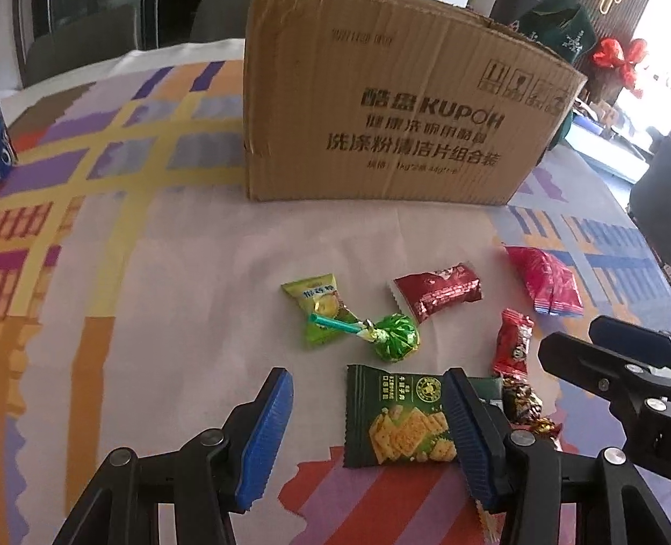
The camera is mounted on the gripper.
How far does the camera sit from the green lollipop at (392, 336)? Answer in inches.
6.3 inches.
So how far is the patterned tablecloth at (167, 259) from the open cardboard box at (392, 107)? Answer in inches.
6.7 inches.
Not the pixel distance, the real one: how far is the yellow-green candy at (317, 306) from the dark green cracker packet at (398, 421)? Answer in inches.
2.8 inches.
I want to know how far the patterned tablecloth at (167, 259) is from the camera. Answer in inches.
7.7 inches.
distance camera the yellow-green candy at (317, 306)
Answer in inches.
6.8 inches.
